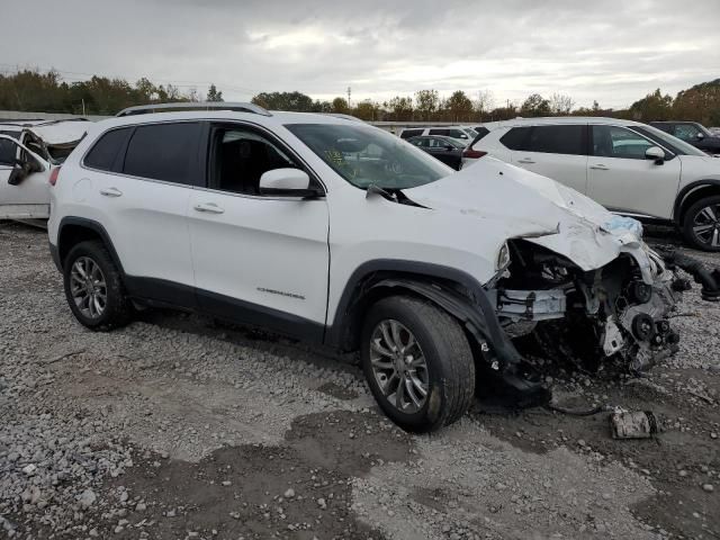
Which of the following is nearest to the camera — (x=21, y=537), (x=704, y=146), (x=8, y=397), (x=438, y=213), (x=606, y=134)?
(x=21, y=537)

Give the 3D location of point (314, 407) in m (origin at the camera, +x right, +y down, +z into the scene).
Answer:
(-0.28, 0.86, 3.92)

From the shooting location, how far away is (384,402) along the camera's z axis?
12.0 ft

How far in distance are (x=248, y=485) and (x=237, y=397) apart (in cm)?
104

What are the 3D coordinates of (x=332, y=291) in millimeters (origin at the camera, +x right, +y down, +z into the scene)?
(-163, 130, 3721)

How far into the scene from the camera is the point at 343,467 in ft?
10.7

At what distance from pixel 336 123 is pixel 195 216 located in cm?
121

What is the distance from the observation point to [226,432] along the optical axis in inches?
142

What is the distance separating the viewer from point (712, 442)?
11.4 feet

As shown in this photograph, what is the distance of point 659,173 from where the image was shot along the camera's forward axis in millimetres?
8570

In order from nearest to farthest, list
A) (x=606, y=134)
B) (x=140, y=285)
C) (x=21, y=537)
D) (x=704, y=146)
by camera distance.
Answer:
(x=21, y=537), (x=140, y=285), (x=606, y=134), (x=704, y=146)

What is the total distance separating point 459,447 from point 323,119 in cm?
248

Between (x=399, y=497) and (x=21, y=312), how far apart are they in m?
4.49

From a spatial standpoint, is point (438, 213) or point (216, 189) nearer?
point (438, 213)

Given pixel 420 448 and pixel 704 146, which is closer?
pixel 420 448

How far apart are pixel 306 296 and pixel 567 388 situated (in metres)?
1.82

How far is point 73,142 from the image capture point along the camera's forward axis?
11180mm

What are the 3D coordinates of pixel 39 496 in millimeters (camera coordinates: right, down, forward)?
(-1520, 1077, 2988)

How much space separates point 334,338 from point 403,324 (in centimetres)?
54

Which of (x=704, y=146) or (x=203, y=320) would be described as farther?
(x=704, y=146)

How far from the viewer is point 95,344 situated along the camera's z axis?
16.5 ft

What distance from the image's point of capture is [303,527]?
2791 millimetres

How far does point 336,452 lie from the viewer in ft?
11.1
